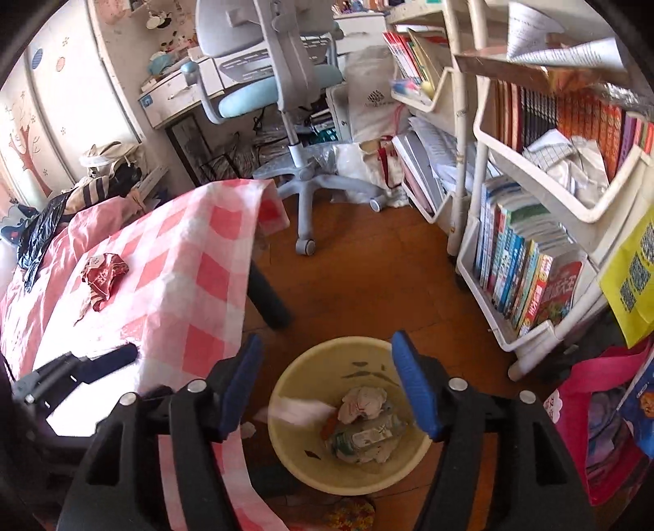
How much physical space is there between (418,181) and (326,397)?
540 mm

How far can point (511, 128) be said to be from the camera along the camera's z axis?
25.3 centimetres

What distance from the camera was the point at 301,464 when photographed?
232mm

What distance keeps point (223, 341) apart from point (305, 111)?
1365 millimetres

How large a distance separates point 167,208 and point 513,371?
0.685m

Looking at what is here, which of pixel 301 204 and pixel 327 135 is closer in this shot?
pixel 301 204

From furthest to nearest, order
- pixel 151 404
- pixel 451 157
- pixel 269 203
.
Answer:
pixel 451 157, pixel 269 203, pixel 151 404

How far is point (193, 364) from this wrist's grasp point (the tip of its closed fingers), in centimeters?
14.8

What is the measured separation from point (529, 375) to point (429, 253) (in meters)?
0.416

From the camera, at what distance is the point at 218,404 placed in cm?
6.7

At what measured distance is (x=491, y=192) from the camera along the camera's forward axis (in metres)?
0.364

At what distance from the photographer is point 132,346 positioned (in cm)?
16.3

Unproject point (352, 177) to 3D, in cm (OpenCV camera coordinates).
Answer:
(8.3, -32.2, 78.3)

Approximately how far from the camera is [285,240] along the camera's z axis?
795 mm

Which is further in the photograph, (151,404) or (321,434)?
(321,434)

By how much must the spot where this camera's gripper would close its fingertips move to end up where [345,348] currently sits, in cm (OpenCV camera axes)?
(2.2, 5.7, 18.6)

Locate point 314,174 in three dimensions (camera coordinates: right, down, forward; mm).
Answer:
(-40, -332, 782)

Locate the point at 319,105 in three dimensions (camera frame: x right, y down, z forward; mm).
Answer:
(-41, -921, 1139)

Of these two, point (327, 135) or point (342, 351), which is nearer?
point (342, 351)

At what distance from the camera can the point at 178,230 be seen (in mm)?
279

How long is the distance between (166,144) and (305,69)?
0.853 m

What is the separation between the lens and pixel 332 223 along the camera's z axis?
31.34 inches

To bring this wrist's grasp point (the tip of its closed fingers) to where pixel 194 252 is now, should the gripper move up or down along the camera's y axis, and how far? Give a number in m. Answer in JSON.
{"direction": "up", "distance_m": 0.063}

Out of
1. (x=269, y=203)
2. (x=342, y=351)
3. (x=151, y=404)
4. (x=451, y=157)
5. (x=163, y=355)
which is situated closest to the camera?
(x=151, y=404)

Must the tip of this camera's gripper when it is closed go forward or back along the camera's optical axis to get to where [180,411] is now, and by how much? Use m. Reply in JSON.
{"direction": "back", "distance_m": 0.071}

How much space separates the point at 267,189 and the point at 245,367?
335 mm

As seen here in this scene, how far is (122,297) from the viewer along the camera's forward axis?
0.231m
